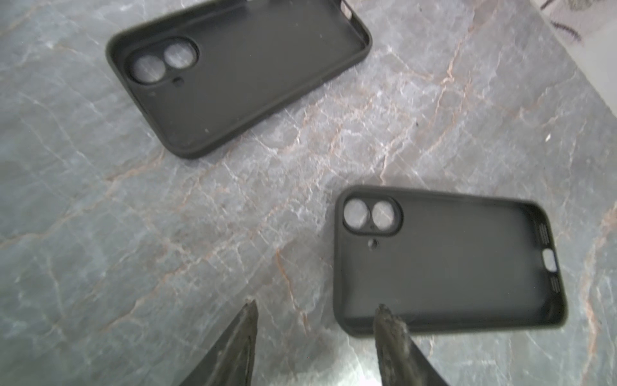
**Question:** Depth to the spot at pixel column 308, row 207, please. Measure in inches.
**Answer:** Its depth is about 5.0 inches.

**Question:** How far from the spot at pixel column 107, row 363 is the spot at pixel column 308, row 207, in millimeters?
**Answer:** Around 110 millimeters.

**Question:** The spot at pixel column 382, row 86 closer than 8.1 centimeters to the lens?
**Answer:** no

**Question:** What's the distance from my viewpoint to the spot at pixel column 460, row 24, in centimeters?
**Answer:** Depth: 18.9 centimeters.

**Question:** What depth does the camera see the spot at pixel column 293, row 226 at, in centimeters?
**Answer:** The spot at pixel column 293, row 226 sits about 12.2 centimeters away.

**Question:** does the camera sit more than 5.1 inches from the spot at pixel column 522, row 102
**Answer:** yes

